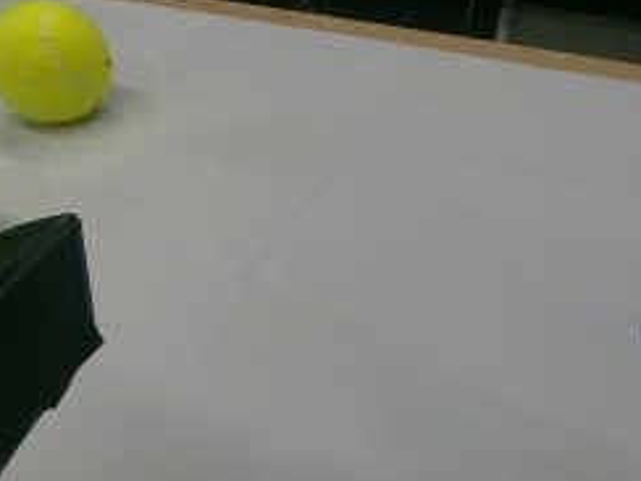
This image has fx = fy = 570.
1. How far is point column 221, row 348 from me, looking through this camera?
[a] 30in [b] 12in [c] 8in [d] 19in
c
2. How far apart, point to point, are point column 177, row 353 and point column 484, row 153?
[a] 39in [b] 8in [c] 22in [d] 13in
b
3. how about point column 579, row 93, is it farther than 20in from the camera
[a] Yes [b] No
b
4. How far does point column 579, row 93 sit from point column 403, row 356?
[a] 14in [b] 10in
b
5. Depth reading at point column 639, row 80?
[a] 7in [b] 10in [c] 16in [d] 4in
c
6. Next, the distance between point column 221, row 348 and point column 639, row 80.
[a] 83in [b] 26in [c] 46in [d] 14in
d
7. Tell me which of point column 600, row 237 and point column 403, row 356 is more distant from the lens.
[a] point column 600, row 237 [b] point column 403, row 356
a
8. ok so point column 484, row 153 and point column 177, row 353, which one is further away from the camera in this shot
[a] point column 484, row 153 [b] point column 177, row 353
a
